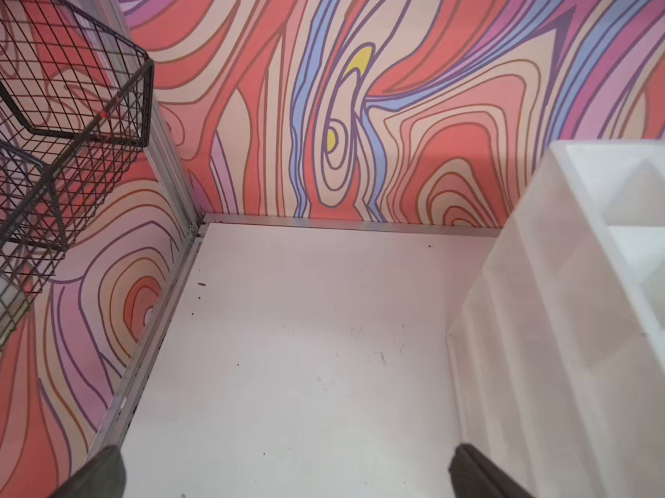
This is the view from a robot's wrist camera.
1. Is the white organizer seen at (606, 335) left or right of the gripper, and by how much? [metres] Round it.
right: 0.17 metres
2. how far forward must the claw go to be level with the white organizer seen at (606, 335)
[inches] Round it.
3 inches
